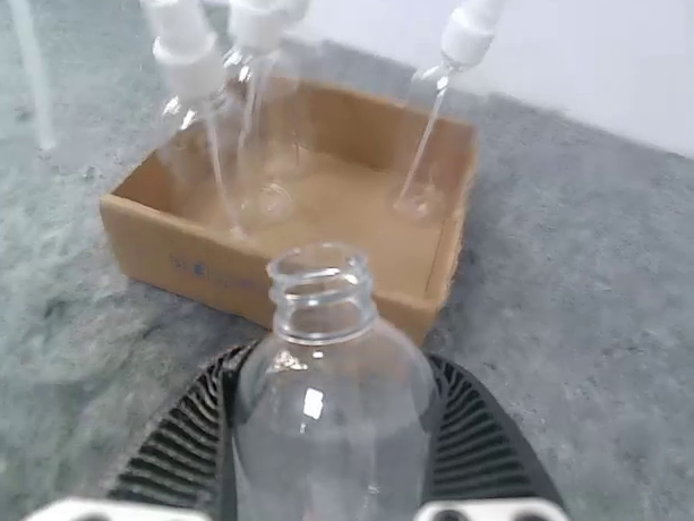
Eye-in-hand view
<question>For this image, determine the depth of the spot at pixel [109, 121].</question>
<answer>36 cm</answer>
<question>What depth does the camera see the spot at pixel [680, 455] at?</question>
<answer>23 cm</answer>
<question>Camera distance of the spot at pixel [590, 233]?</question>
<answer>32 cm</answer>
